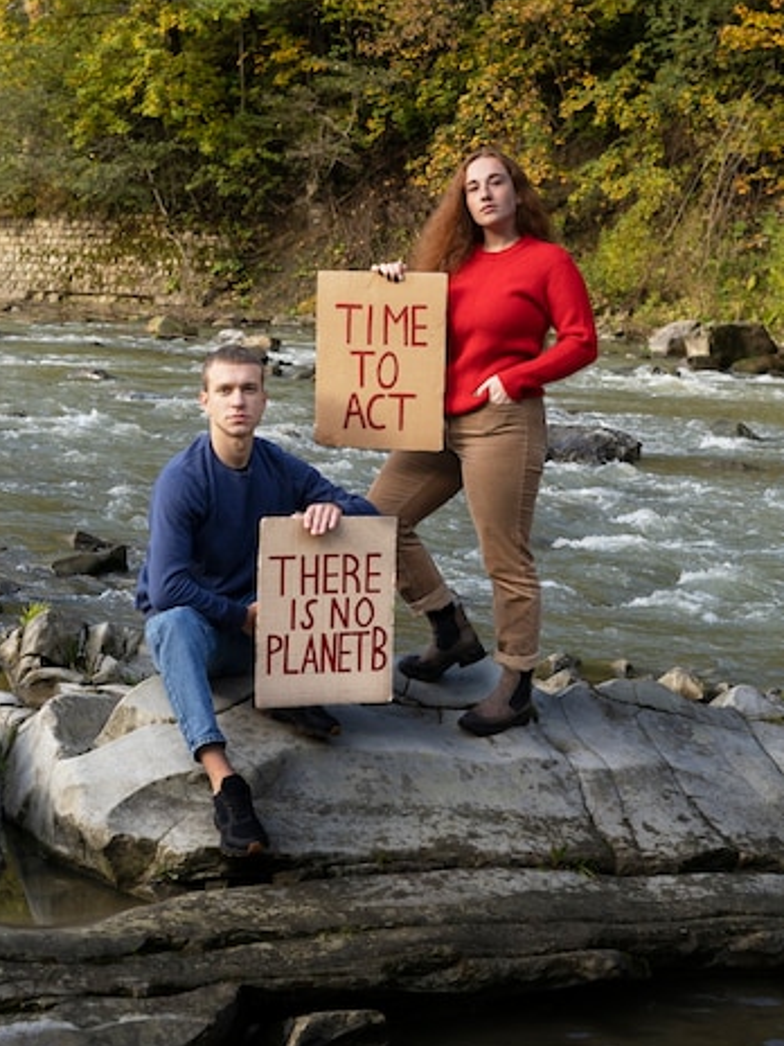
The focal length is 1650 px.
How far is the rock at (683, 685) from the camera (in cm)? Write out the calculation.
Edge pixels: (661, 674), (708, 697)
Physical span ≈ 22.8 cm
Apparent span = √((708 − 661)² + (697 − 674)²) = 52 px
Distance = focal length × physical span / apparent span = 1650 × 22.8 / 52 = 723.5 cm
